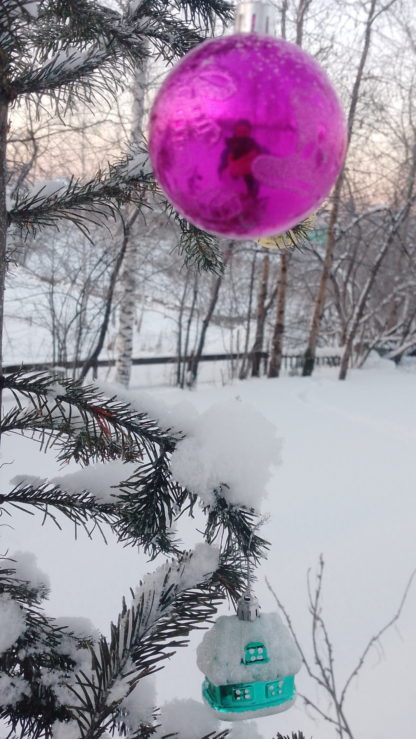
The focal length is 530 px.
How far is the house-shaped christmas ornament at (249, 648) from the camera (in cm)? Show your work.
Endpoints: (246, 591), (246, 719)
True span: about 6.2 cm
Span in pixels = 719 - 591 = 128 px
Depth = focal length * true span / span in pixels = 530 * 6.2 / 128 = 25.7 cm
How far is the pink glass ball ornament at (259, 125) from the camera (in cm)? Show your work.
Endpoints: (248, 33), (248, 239)
True span: about 6.3 cm
Span in pixels = 239 - 33 = 206 px
Depth = focal length * true span / span in pixels = 530 * 6.3 / 206 = 16.2 cm
